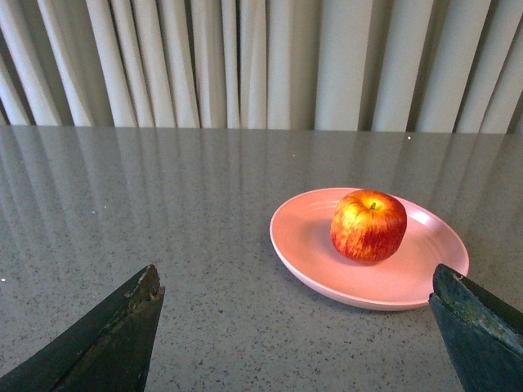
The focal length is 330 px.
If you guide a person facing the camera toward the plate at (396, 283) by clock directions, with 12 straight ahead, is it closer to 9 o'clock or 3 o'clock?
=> 9 o'clock.
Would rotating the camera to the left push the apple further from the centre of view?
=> Yes.
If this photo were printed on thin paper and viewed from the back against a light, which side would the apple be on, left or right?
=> Left.
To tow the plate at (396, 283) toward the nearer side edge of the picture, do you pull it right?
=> Yes.
